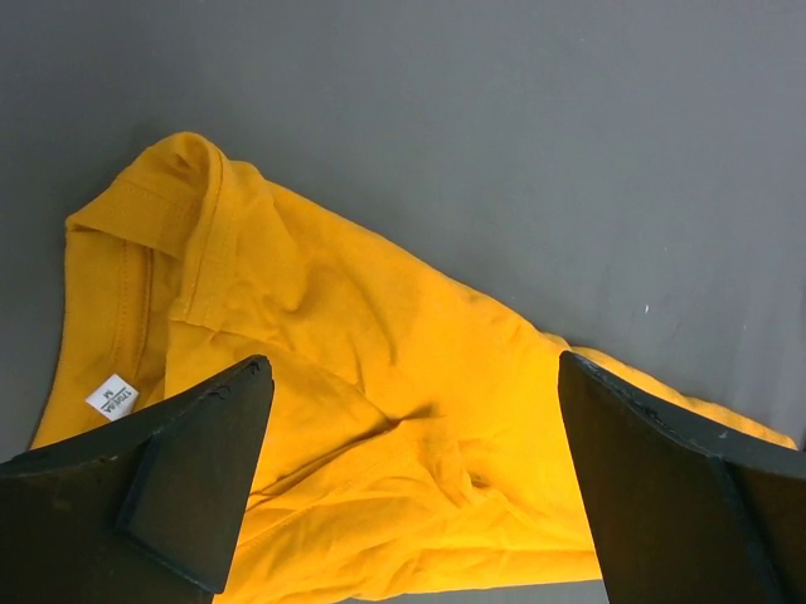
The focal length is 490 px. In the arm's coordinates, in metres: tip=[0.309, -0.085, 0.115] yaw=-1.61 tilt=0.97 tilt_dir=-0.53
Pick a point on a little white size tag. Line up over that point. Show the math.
Little white size tag: pixel (113, 399)
Where the gripper would land: (318, 340)
Gap right in the picture ≈ -0.076 m
Gap up in the picture ≈ -0.018 m
Picture right, in the arm's axes = (cos(yaw), sin(yaw)) = (cos(-1.61), sin(-1.61)) = (-0.039, -0.999)
Picture up, in the arm's axes = (-sin(yaw), cos(yaw)) = (0.999, -0.039)
Move = gap right * picture right + gap up * picture up = -0.076 * (-0.039, -0.999) + (-0.018) * (0.999, -0.039) = (-0.015, 0.077) m
New position = tip + move = (0.309, -0.085) + (-0.015, 0.077) = (0.294, -0.008) m
Distance to move = sqrt((-0.015)^2 + 0.077^2) = 0.078 m
Lined up already (within 0.02 m)? 0.078 >= 0.02, so no
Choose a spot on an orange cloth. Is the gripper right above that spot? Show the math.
Orange cloth: pixel (416, 471)
Where the gripper would land: (318, 340)
Gap right in the picture ≈ 0.053 m
Gap up in the picture ≈ -0.070 m
Picture right, in the arm's axes = (cos(yaw), sin(yaw)) = (cos(-1.61), sin(-1.61)) = (-0.039, -0.999)
Picture up, in the arm's axes = (-sin(yaw), cos(yaw)) = (0.999, -0.039)
Move = gap right * picture right + gap up * picture up = 0.053 * (-0.039, -0.999) + (-0.070) * (0.999, -0.039) = (-0.072, -0.050) m
New position = tip + move = (0.309, -0.085) + (-0.072, -0.050) = (0.237, -0.135) m
Distance to move = sqrt((-0.072)^2 + (-0.050)^2) = 0.088 m
Lined up (within 0.02 m)? 0.088 >= 0.02, so no
